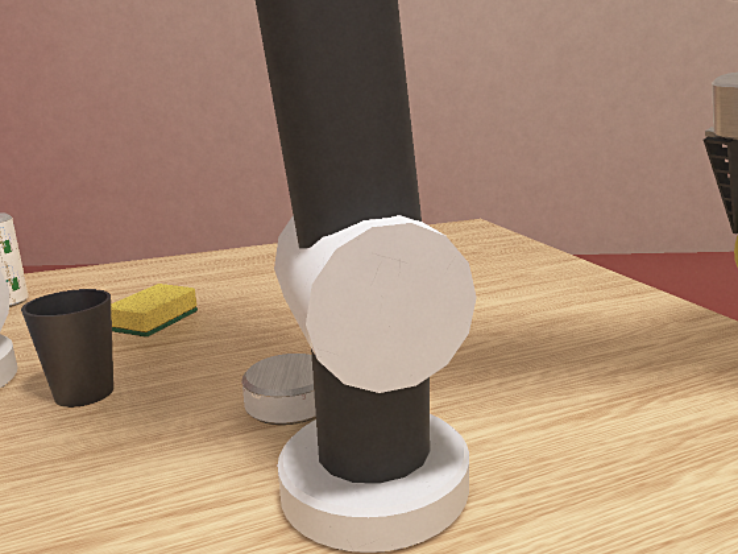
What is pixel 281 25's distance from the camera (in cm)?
35.7

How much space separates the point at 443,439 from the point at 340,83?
10.77 inches

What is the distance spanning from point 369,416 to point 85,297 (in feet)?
1.25

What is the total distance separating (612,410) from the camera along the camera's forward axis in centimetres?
58.3

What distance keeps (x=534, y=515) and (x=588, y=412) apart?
0.525 ft

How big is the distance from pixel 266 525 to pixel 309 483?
4.8 centimetres

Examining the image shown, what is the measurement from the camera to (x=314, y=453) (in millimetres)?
481

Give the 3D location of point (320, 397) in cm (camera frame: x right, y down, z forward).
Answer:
(-3.2, 8.2, 44.4)

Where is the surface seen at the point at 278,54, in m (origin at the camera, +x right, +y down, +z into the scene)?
(-0.050, -0.124, 0.365)

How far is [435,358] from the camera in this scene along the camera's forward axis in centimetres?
40.5

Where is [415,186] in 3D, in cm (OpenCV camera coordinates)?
(3.0, -5.7, 40.8)

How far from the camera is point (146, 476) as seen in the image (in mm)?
525

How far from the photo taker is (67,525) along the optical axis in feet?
1.55

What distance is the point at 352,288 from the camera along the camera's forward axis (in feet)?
1.23

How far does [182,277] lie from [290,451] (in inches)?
23.55

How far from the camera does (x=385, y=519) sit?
0.42 m

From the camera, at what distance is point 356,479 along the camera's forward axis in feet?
1.45
